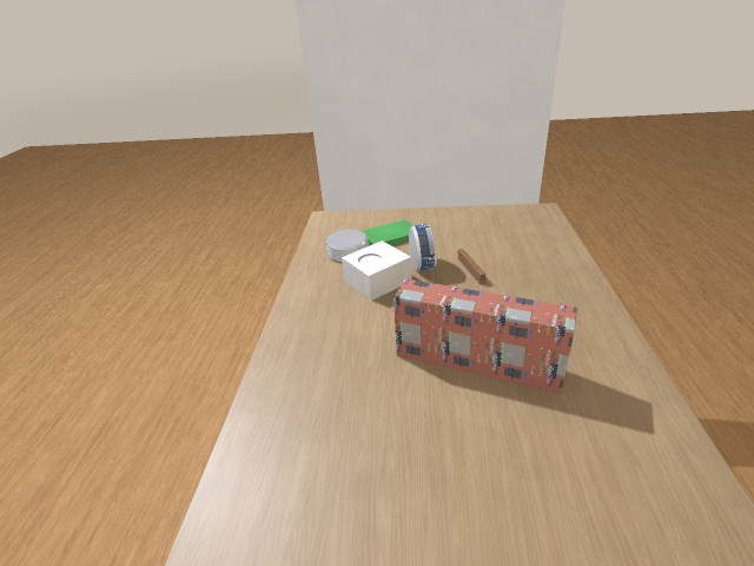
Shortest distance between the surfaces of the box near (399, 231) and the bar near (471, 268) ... 4.5 inches
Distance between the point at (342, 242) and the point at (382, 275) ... 6.3 inches
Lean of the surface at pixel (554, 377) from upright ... 0°
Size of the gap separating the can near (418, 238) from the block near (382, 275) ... 0.5 inches
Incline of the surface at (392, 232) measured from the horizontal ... 1°
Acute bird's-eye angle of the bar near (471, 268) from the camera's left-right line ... 75°
